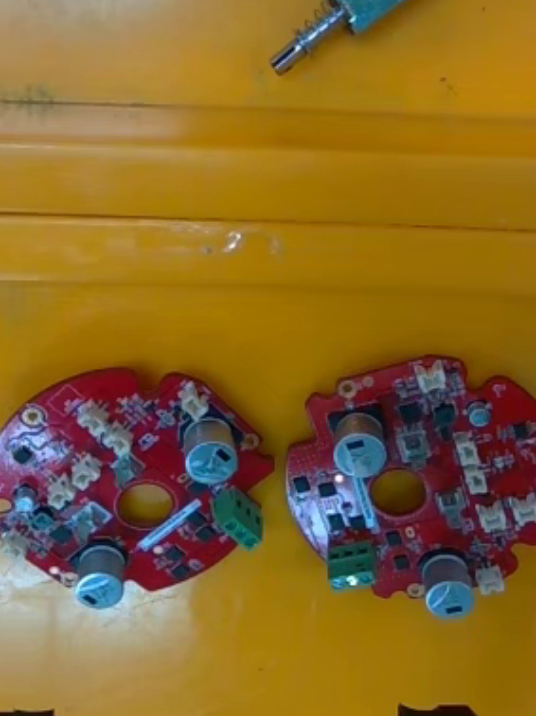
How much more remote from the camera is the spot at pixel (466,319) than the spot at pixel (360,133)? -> 35 mm.
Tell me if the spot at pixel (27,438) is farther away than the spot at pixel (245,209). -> Yes.
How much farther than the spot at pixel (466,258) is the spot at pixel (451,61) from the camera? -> 47 mm.
